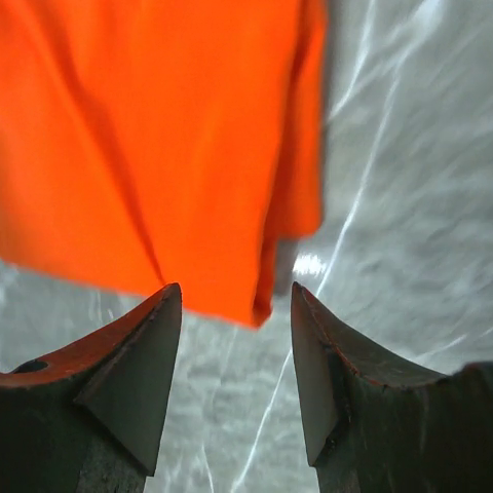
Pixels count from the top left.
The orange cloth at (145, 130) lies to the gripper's left.
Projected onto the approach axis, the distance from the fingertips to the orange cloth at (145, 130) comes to 113 millimetres.
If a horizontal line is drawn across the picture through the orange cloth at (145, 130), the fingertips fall below it.
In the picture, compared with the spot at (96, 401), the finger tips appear higher.
